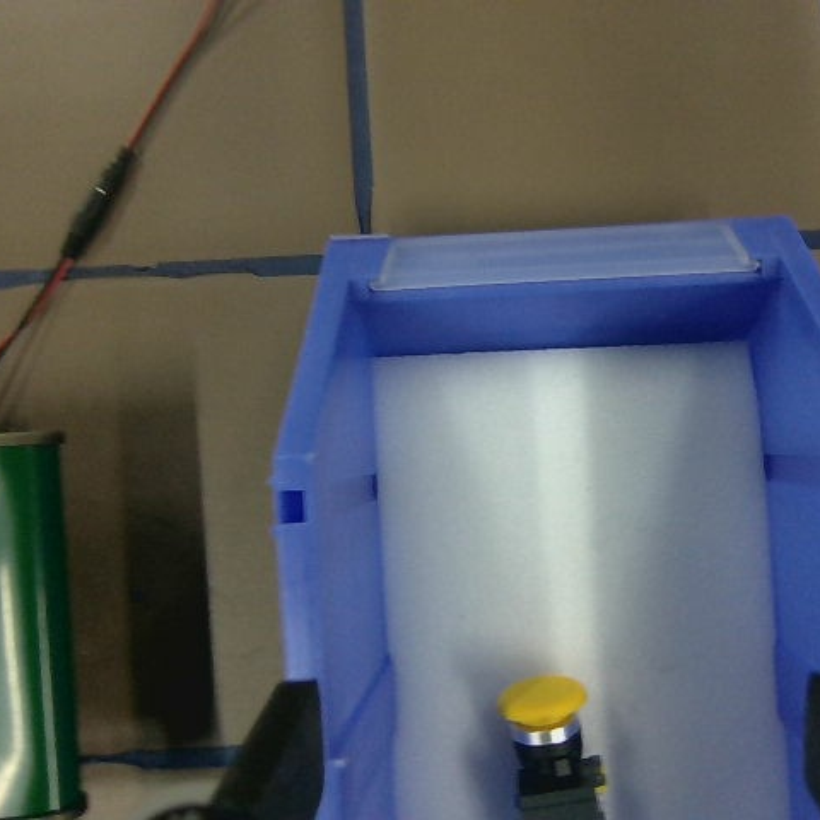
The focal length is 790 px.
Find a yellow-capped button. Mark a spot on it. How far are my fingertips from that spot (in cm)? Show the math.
Where the fingertips would meet: at (559, 698), depth ≈ 16.0 cm
Yellow-capped button: at (540, 704), depth ≈ 33.9 cm
Ahead = object depth − fingertip depth = 33.9 − 16.0 = 17.9 cm
Right of the fingertips ≈ 0.6 cm
Down from the fingertips ≈ 6.7 cm
Distance = √(ahead² + right² + down²) = √(17.9² + 0.6² + 6.7²) = 19.1 cm
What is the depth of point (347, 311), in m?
0.312
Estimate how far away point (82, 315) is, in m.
0.392
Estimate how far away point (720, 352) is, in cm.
36.3
